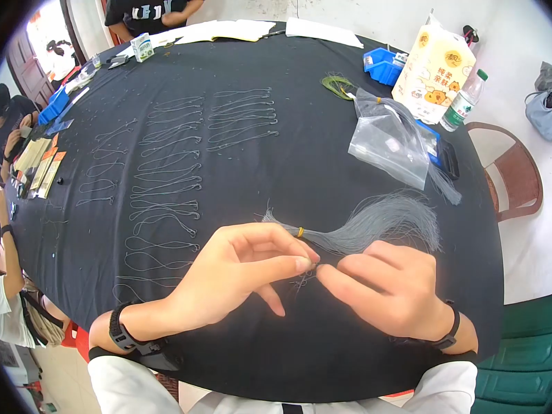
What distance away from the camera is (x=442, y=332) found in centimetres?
14.3

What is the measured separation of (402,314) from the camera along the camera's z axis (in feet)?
0.351

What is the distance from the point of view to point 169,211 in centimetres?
29.7

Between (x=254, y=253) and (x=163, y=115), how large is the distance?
386mm

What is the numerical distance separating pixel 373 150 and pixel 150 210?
0.380 metres

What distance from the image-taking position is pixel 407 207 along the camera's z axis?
0.319 m

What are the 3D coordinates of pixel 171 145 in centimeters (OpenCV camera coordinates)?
(-19.6, -11.4, 35.0)

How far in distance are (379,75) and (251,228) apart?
561mm

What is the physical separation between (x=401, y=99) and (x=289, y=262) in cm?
49.9

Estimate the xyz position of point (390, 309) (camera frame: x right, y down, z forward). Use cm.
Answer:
(7.4, 6.6, 11.1)

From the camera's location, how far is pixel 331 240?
0.955ft

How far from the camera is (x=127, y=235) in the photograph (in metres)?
0.274

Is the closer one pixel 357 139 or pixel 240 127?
pixel 357 139

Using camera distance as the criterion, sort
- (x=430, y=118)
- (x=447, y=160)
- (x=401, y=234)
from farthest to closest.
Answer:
(x=430, y=118) → (x=447, y=160) → (x=401, y=234)

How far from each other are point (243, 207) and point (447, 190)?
15.92 inches

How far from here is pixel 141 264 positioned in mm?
262

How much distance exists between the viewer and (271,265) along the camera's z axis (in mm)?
143

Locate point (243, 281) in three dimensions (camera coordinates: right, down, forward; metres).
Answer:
(-0.022, 0.048, 0.131)

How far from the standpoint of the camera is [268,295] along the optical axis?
0.176 m

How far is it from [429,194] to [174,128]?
0.518 meters

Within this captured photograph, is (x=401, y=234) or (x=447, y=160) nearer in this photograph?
(x=401, y=234)

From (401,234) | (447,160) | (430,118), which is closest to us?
(401,234)
